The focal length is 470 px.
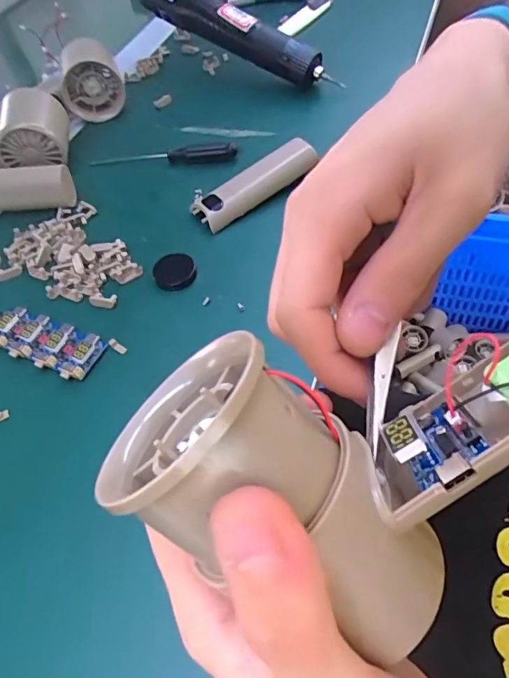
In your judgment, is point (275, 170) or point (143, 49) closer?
point (275, 170)

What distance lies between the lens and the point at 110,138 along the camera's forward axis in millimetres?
452

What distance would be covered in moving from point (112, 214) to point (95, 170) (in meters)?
0.070

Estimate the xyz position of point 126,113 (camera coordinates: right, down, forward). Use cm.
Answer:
(-12.7, -22.5, 47.3)

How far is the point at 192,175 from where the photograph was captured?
409 millimetres

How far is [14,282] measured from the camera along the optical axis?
0.349 m

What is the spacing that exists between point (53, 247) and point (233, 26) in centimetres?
27.8

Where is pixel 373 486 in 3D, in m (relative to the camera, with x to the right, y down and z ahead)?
(0.033, 0.041, 0.131)

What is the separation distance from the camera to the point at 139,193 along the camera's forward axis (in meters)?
0.389

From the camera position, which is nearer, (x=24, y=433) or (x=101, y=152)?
(x=24, y=433)

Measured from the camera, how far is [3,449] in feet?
0.907

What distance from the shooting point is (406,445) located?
13.0 cm

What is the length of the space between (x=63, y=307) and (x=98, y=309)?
27mm

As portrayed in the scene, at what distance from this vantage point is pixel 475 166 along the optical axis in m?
0.150

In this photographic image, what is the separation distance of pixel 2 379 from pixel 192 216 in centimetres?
17.7

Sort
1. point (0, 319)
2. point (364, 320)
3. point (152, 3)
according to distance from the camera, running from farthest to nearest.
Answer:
point (152, 3) > point (0, 319) > point (364, 320)

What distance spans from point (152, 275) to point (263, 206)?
0.337 ft

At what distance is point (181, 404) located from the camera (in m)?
0.152

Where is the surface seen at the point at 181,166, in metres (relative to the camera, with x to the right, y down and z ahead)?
(-0.063, -0.150, 0.412)

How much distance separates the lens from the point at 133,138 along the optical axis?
1.463 feet

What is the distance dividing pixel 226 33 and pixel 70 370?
1.204 feet

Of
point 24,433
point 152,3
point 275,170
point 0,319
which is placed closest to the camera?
point 24,433

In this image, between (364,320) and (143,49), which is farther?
(143,49)
